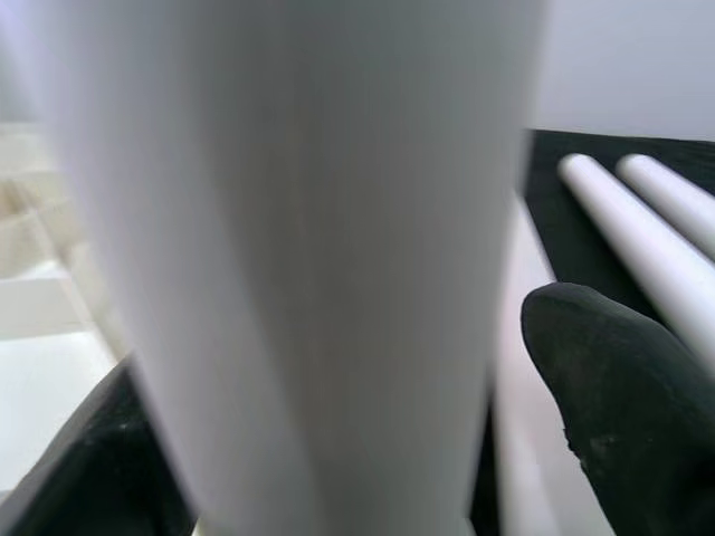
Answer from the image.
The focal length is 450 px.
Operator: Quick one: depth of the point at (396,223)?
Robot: 63 mm
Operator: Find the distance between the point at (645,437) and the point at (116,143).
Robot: 101 mm
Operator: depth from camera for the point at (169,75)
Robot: 62 mm
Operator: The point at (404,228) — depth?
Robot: 66 mm
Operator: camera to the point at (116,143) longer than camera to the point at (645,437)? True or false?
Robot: true
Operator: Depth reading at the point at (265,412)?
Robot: 68 mm
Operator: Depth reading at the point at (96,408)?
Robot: 68 mm
